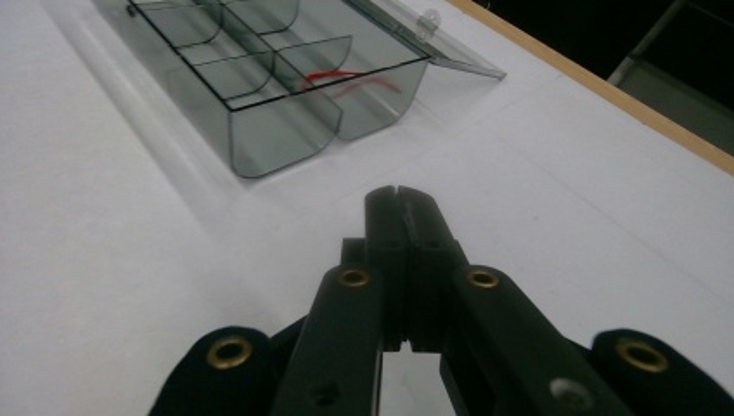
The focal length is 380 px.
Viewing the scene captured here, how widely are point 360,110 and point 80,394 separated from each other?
161 mm

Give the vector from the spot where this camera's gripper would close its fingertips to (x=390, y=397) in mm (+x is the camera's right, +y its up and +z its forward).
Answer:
(0, -61, 21)

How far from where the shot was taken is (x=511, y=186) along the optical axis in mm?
224

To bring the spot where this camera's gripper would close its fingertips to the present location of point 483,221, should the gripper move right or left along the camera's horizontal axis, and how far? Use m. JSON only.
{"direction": "right", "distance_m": 0.054}

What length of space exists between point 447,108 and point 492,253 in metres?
0.120

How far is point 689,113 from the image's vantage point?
129.4 centimetres

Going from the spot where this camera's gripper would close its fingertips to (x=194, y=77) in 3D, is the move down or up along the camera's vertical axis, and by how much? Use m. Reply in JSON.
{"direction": "up", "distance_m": 0.060}

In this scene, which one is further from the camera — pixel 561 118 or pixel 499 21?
pixel 499 21

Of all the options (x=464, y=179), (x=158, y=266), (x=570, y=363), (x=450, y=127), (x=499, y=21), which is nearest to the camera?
(x=570, y=363)

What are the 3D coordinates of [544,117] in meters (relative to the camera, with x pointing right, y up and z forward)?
(0.137, 0.070, 0.287)

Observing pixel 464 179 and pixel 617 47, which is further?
pixel 617 47

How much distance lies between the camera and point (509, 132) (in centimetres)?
26.2

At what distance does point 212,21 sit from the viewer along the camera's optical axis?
0.793 ft

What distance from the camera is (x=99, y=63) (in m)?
0.210

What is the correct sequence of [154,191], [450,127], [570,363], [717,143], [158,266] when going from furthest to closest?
[717,143]
[450,127]
[154,191]
[158,266]
[570,363]

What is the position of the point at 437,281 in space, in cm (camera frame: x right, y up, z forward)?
(1.5, -1.5, 7.9)

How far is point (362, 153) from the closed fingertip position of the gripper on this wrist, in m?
0.107

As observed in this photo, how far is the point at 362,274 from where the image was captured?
0.074m

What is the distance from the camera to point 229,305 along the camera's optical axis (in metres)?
0.140

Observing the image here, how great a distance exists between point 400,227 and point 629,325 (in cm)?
15.5

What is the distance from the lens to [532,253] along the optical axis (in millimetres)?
193

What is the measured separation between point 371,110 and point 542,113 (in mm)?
160

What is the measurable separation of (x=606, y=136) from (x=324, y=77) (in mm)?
220

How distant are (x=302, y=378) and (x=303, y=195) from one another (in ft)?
0.454

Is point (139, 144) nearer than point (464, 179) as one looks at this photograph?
Yes

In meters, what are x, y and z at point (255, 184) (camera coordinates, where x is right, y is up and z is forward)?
(-0.053, 0.011, 0.180)

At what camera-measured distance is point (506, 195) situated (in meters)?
0.219
